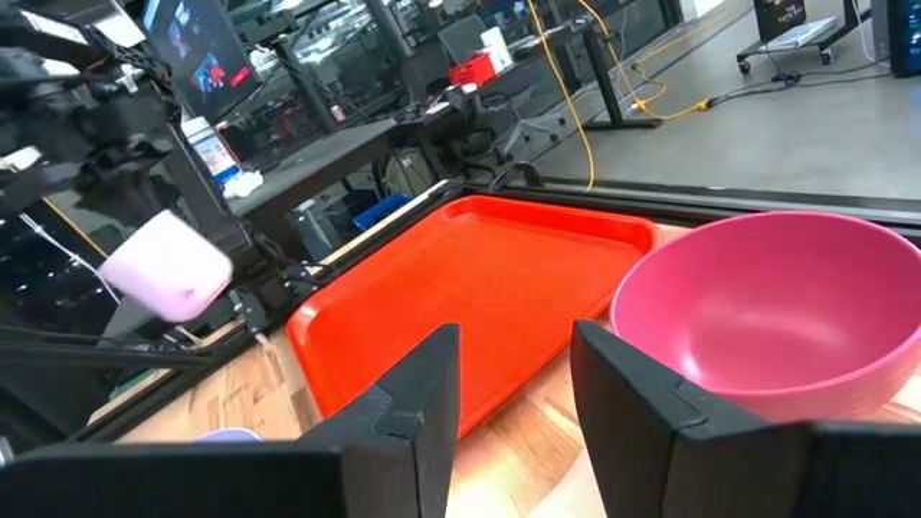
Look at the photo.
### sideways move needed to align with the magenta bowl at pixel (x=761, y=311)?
183 millimeters to the right

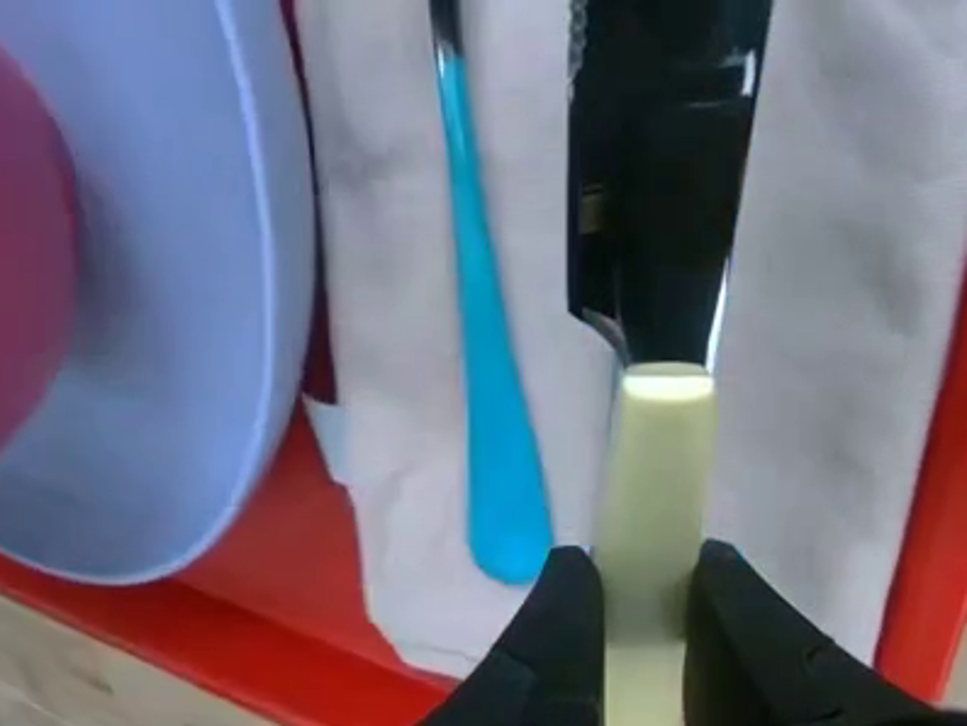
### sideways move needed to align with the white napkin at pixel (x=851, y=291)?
34 millimeters to the right

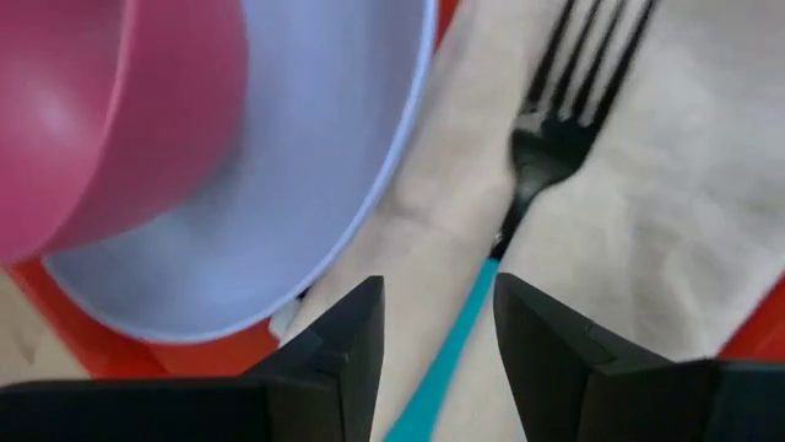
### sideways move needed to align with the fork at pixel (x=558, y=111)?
41 millimeters to the right

